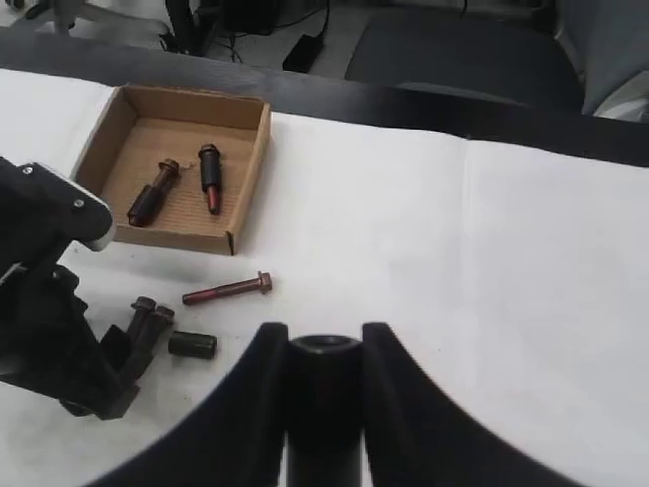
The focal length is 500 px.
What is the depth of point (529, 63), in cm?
103.9
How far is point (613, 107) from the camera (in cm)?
72.2
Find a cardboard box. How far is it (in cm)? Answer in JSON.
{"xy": [147, 126], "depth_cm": 52.1}
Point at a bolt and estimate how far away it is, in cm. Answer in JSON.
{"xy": [262, 284], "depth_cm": 41.8}
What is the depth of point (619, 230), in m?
0.47
